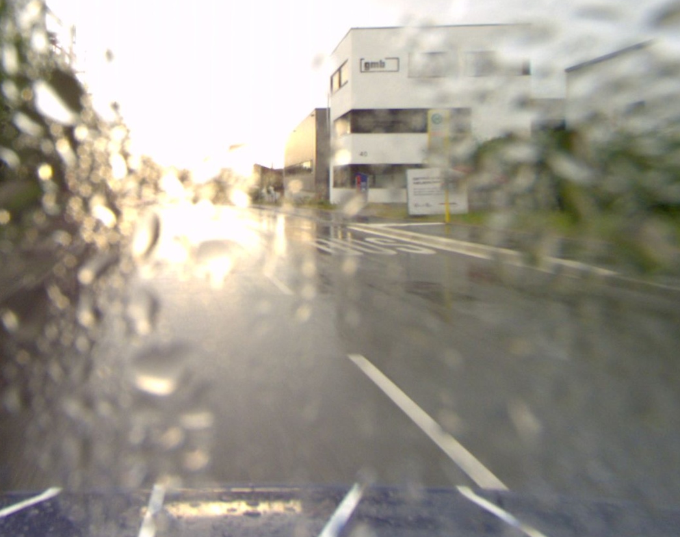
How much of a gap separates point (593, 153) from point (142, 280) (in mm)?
14007

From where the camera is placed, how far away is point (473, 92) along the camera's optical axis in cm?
4216

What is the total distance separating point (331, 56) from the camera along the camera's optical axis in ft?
160

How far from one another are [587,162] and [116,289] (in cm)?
1489

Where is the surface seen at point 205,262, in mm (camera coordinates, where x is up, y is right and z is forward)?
(75, -2901, 12469)

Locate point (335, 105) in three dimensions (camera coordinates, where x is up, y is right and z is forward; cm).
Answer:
(1289, -66, 4794)

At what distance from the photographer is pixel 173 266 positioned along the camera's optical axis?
12009 millimetres

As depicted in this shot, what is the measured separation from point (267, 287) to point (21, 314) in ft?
13.3

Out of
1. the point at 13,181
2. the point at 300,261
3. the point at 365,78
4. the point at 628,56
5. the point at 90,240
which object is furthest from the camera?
the point at 365,78

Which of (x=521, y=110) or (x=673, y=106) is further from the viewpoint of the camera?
(x=521, y=110)

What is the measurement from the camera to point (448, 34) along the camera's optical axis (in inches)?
1626

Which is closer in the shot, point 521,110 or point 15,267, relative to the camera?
point 15,267

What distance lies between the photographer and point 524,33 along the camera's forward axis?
4213 centimetres

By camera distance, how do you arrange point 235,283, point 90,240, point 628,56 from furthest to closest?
1. point 628,56
2. point 90,240
3. point 235,283

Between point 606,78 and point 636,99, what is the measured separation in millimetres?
1900

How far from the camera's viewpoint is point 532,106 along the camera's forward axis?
4288 cm

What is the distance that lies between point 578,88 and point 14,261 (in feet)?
78.0

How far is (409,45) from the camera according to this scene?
40982 mm

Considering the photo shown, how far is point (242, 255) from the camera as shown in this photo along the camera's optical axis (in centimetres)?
1382

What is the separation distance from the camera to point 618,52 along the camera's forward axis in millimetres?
24534

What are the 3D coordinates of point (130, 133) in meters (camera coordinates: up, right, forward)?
(15.03, -23.67, 62.84)

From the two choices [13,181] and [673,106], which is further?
[673,106]

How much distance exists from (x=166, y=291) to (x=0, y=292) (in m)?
2.52
